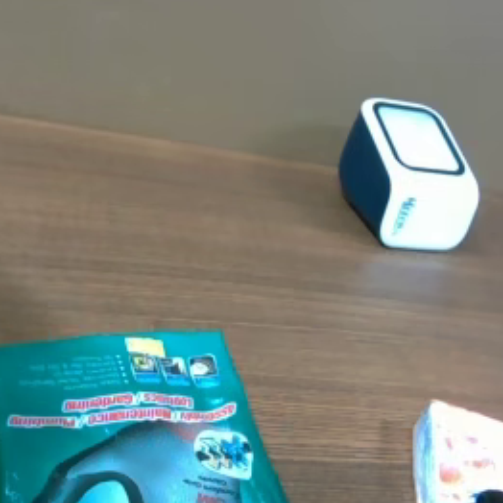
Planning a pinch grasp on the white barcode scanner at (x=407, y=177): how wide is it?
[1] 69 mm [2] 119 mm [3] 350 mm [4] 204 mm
[2]
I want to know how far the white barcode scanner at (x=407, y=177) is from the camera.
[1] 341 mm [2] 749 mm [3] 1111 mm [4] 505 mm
[4]
